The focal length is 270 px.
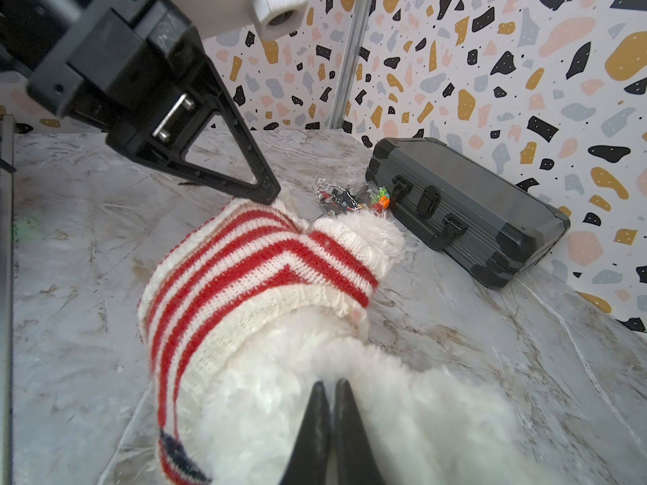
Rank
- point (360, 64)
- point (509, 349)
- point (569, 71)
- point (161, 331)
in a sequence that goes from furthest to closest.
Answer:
point (360, 64)
point (569, 71)
point (509, 349)
point (161, 331)

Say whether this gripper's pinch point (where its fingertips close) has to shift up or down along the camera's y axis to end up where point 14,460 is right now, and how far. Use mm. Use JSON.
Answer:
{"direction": "down", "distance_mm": 83}

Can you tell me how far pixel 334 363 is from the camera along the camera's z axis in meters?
0.104

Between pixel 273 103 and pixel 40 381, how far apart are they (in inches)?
27.51

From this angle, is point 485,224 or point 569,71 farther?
point 569,71

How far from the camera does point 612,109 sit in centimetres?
43.2

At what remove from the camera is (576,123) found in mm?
468

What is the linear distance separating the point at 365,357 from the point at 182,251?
10.6 cm

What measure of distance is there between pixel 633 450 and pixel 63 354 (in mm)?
560

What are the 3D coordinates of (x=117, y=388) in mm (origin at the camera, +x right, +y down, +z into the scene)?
(-164, 109, 224)

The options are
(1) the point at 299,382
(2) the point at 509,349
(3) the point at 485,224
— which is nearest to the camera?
(1) the point at 299,382

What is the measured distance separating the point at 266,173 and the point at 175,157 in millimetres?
52

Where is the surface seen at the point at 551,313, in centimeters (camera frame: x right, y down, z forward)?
(35.9, 10.5, 42.0)

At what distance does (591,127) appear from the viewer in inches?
17.91

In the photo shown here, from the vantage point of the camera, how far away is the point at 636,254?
0.446m

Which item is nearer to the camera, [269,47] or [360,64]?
[269,47]

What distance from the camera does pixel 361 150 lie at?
74.8 cm

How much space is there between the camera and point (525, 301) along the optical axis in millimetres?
428

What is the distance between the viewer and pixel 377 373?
10.2cm

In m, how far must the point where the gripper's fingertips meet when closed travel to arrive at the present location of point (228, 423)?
0.038

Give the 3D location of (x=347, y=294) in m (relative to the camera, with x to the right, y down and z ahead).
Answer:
(0.012, 0.025, 0.140)

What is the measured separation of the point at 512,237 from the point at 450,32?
1.549 feet

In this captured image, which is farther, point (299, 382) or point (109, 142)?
point (109, 142)

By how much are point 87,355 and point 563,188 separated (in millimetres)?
727

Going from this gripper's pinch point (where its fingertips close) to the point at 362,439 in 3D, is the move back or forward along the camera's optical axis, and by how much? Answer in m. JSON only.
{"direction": "back", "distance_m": 0.026}

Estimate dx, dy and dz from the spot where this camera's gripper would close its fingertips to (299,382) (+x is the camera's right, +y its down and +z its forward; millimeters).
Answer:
(-10, -2, 5)

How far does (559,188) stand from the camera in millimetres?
506
